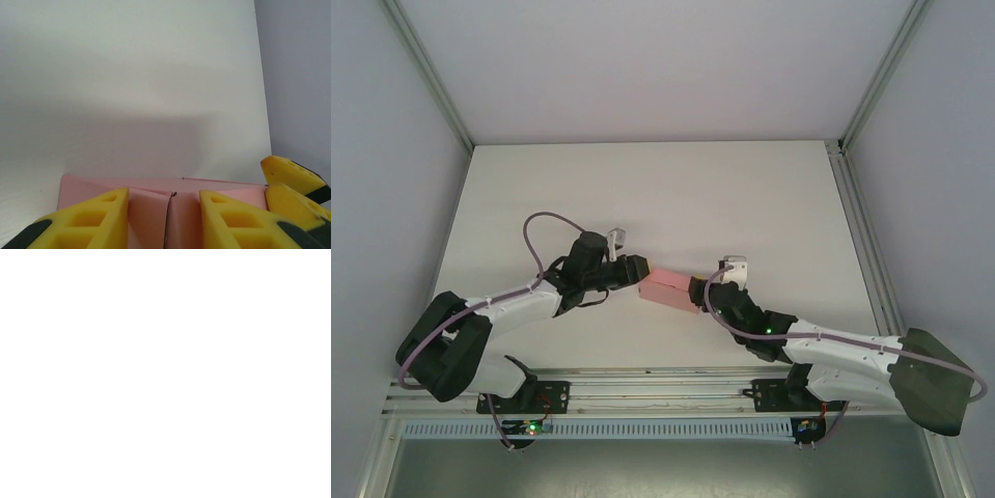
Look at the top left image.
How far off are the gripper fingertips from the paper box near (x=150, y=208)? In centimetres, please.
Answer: About 1.3 centimetres.
